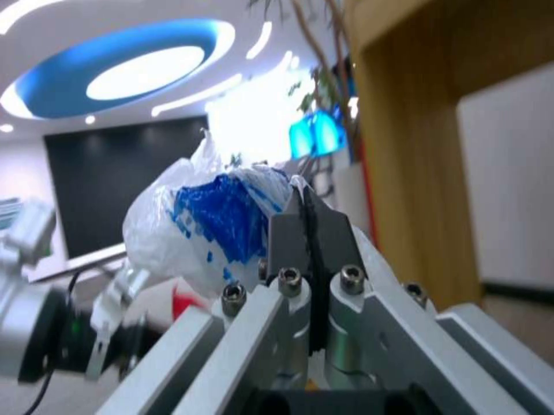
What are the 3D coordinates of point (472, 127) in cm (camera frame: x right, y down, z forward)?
(70.5, -21.7, 100.8)

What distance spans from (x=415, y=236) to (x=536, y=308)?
0.60m

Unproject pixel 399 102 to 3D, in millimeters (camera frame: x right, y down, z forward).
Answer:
(282, -182, 651)

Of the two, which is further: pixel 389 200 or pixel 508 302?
pixel 508 302

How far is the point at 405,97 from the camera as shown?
664mm

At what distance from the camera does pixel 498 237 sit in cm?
100.9

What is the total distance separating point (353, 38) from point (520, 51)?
0.40 meters

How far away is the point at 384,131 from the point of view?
2.028 feet

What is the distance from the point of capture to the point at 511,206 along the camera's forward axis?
0.96 m

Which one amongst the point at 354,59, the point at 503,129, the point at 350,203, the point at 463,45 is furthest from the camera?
the point at 350,203

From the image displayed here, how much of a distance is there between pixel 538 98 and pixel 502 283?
0.50m

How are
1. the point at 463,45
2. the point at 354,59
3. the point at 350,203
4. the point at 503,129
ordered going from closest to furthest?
the point at 354,59 < the point at 463,45 < the point at 503,129 < the point at 350,203

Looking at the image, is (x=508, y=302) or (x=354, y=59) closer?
(x=354, y=59)

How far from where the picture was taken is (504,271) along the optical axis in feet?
3.33

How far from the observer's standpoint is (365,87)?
23.48 inches

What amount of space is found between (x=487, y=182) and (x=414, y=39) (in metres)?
0.58

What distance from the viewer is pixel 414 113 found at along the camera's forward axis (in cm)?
67.9

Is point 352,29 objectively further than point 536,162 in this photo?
No

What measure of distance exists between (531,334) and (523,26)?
63.8 centimetres

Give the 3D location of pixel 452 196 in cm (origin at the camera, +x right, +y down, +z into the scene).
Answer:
(47.0, -2.0, 75.2)

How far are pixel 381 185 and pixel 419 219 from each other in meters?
0.14

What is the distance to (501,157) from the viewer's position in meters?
0.96

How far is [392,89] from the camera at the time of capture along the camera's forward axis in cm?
64.0
